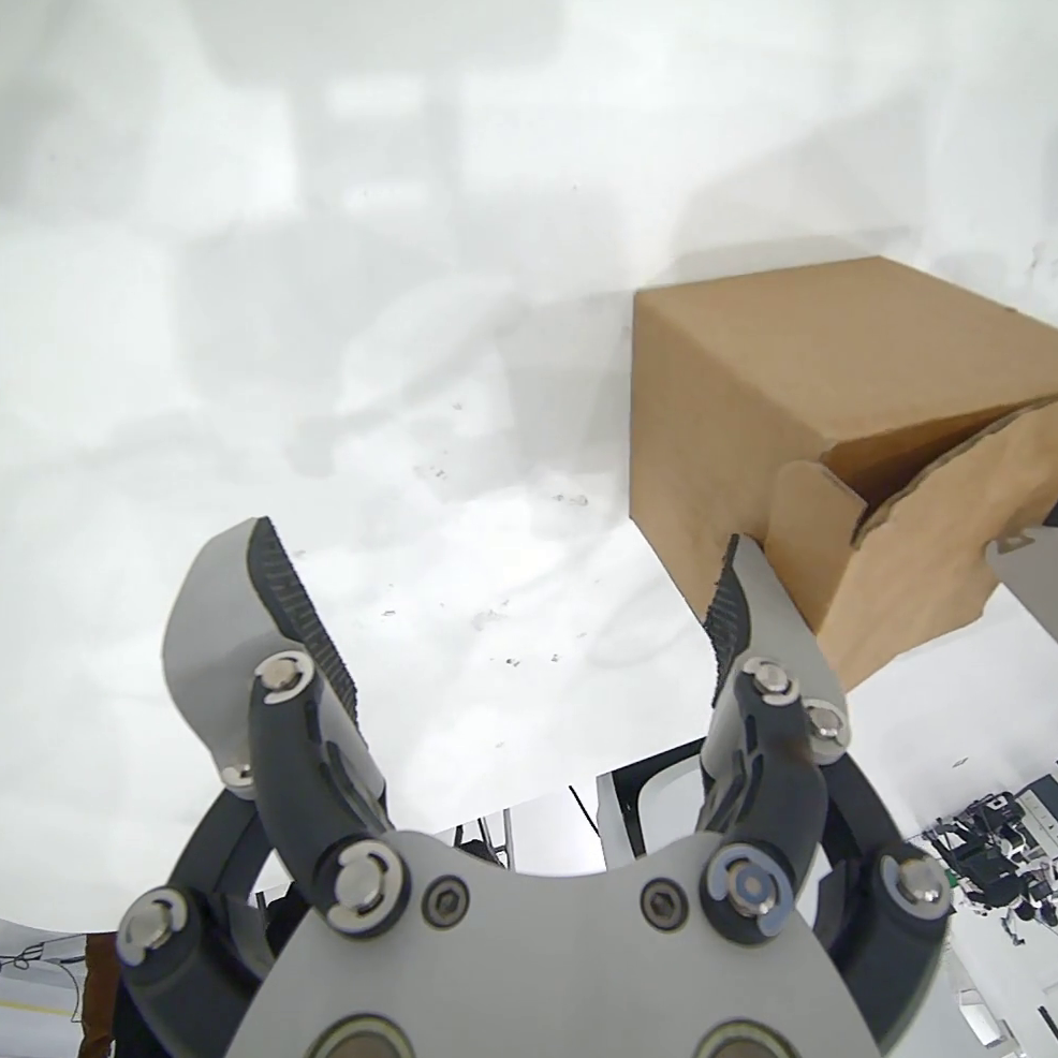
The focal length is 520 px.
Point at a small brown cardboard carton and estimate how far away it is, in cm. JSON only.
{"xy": [875, 420], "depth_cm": 9.1}
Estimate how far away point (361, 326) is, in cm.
12.5
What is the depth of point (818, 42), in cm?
10.9
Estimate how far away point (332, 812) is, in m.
0.064
